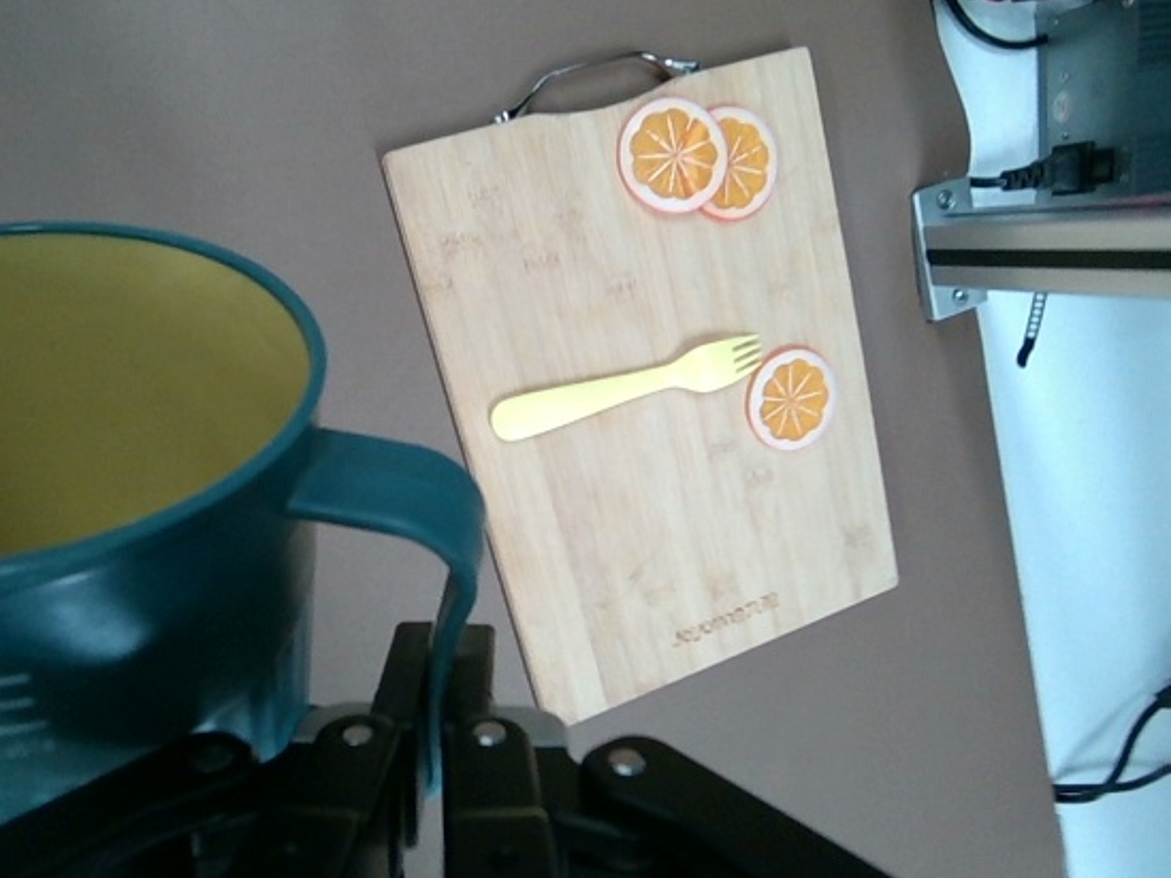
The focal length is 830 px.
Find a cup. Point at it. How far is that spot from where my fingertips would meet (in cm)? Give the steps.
Where the fingertips would meet: at (443, 705), depth ~ 16.4 cm
Cup: at (73, 467), depth ~ 15.6 cm
Ahead = object depth - fingertip depth = 15.6 - 16.4 = -0.8 cm
Right of the fingertips ~ -6.9 cm
Down from the fingertips ~ -4.8 cm
Distance = sqrt(ahead**2 + right**2 + down**2) = sqrt((-0.8)**2 + (-6.9)**2 + (-4.8)**2) = 8.4 cm
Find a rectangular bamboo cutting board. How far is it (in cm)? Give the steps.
Location: (662, 542)
Edges: (596, 110), (738, 653)
Span in the image = sqrt((738 - 596)**2 + (653 - 110)**2) = 561 px
Actual span ~ 32.1 cm
Depth = focal length * actual span / span in the image = 830 * 32.1 / 561 = 47.5 cm
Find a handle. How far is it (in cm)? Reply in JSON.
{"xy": [376, 484], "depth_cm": 11.4}
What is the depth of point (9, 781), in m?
0.103
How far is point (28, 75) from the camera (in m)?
0.363
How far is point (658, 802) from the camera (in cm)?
10.2
